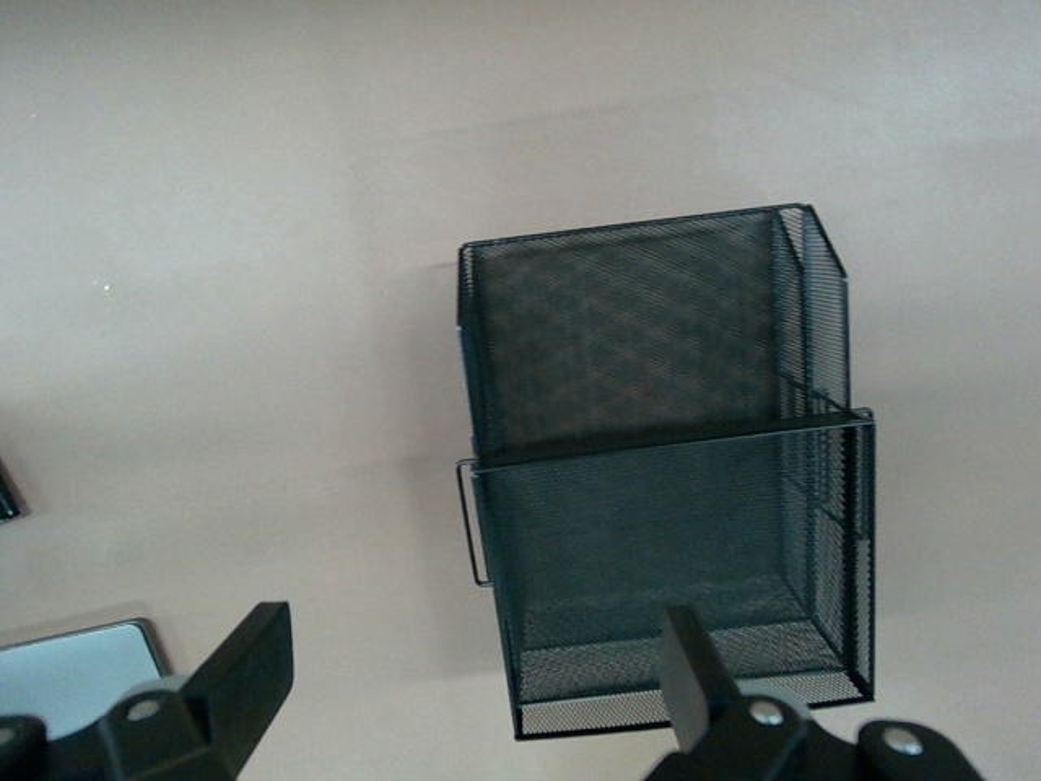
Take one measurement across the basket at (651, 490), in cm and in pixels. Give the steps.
Actual span ≈ 25.2 cm
Edge pixels: (475, 495), (874, 448)
Span in the image = √((874 - 475)² + (495 - 448)²) = 402 px
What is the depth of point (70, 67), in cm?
47.3
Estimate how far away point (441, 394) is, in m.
0.530
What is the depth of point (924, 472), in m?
0.545
